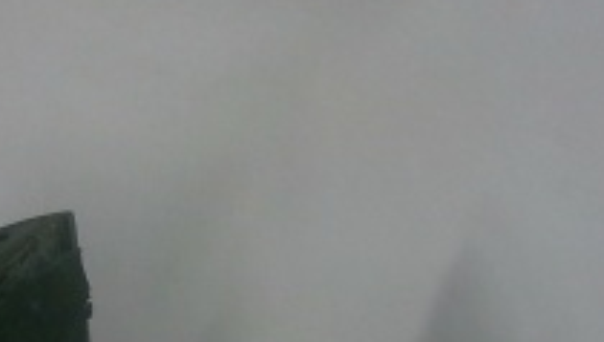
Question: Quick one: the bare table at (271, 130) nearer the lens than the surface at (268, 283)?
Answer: No

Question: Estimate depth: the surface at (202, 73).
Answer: About 17.6 centimetres

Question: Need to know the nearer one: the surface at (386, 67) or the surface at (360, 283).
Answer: The surface at (360, 283)

